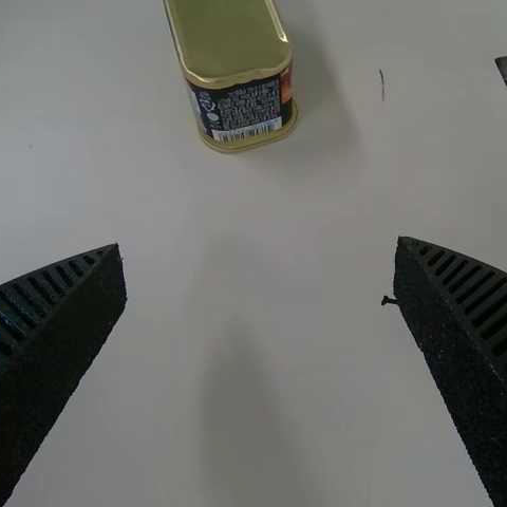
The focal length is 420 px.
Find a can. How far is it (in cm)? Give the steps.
Position in the image: (236, 63)
Edge pixels: (186, 80), (291, 51)
Size in the image = √((291 − 186)² + (80 − 51)²) = 109 px
Real size ≈ 5.0 cm
Depth = focal length × real size ÷ size in the image = 420 × 5.0 ÷ 109 = 19.3 cm
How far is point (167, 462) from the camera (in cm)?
18.0
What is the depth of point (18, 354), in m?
0.075
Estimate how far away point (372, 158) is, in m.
0.230
